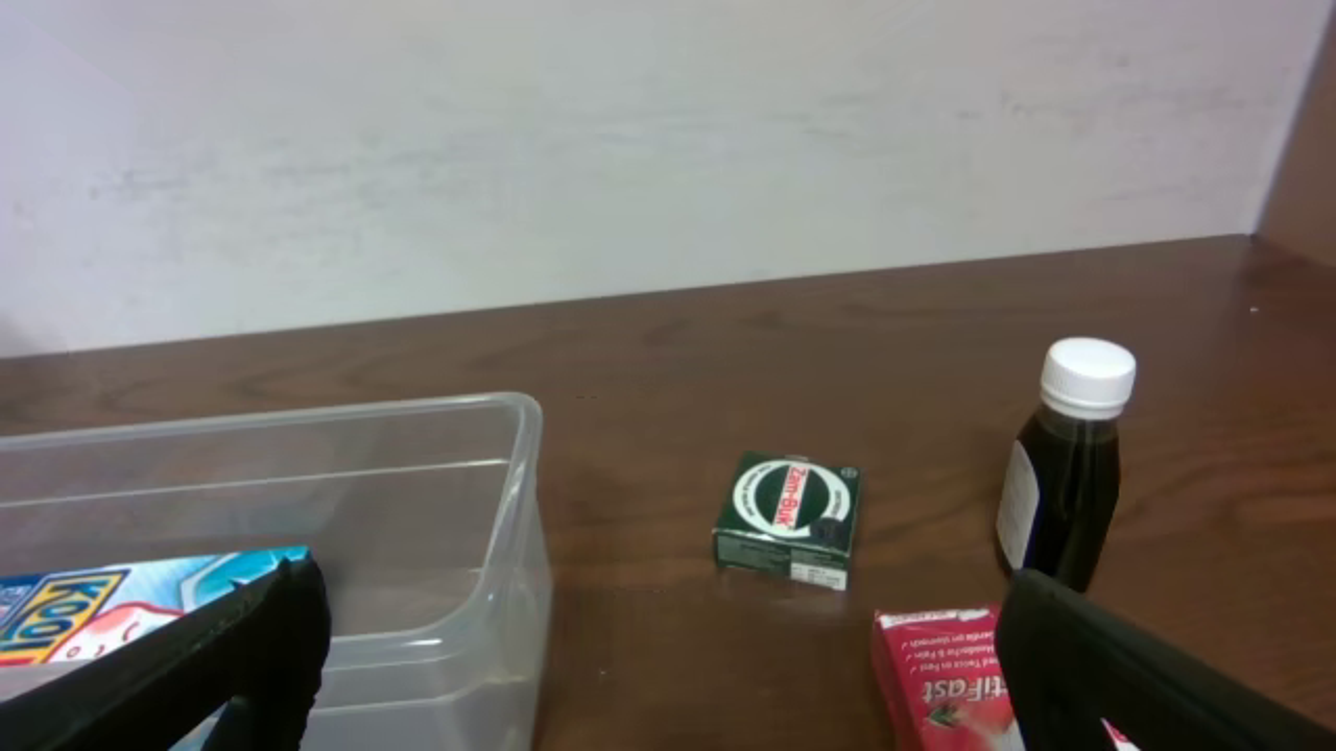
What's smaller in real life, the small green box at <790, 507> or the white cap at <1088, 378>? white cap
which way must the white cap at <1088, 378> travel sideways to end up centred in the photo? left
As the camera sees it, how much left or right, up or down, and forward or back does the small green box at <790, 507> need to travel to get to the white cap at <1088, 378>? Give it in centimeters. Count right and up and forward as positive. 9.6, 6.2, -7.5
